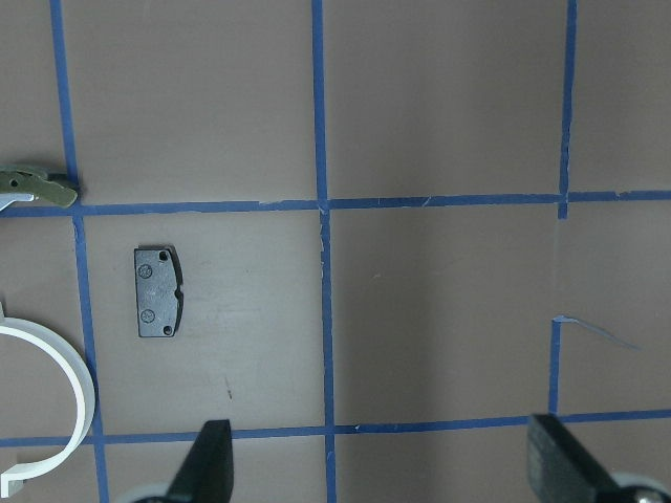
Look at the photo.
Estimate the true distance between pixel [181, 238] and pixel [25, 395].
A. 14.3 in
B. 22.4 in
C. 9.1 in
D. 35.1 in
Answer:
C
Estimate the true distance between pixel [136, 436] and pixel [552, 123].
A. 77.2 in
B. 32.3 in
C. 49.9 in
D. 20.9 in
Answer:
D
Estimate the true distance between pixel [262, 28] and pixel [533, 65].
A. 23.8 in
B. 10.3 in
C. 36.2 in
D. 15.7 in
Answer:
B
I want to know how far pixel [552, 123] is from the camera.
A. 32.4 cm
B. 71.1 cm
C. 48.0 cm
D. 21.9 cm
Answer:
C
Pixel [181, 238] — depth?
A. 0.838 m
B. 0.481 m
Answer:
B
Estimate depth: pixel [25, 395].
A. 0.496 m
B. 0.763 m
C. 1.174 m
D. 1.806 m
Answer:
A
